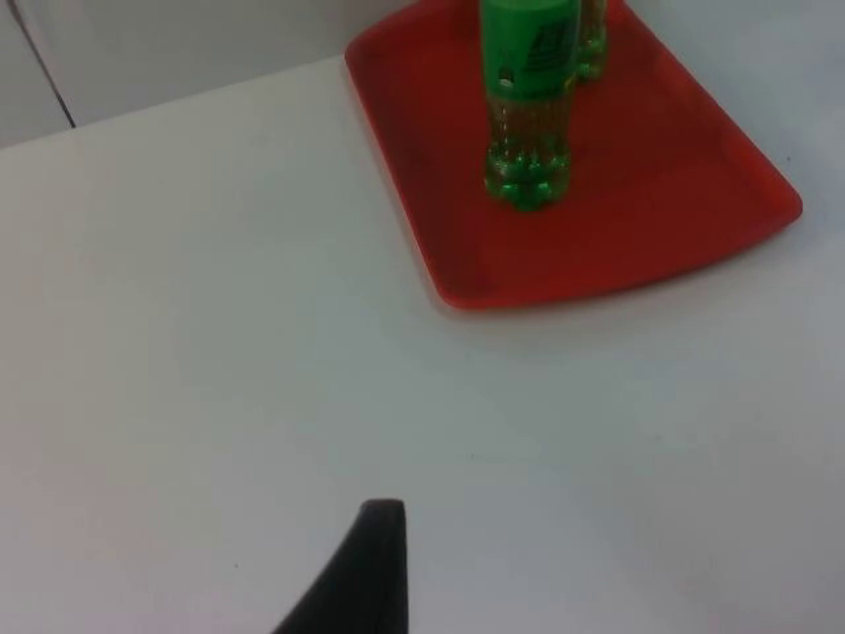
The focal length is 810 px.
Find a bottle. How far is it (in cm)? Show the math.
Pixel: (530, 36)
Endpoints: (487, 105), (571, 105)
Size in pixels = 571 - 487 = 84 px
Physical size ≈ 5.4 cm
Depth = focal length * physical size / size in pixels = 810 * 5.4 / 84 = 52.1 cm
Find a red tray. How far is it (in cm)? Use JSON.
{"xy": [674, 192], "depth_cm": 58.3}
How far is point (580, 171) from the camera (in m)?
0.609
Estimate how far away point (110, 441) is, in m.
0.493
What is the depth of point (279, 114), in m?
0.696
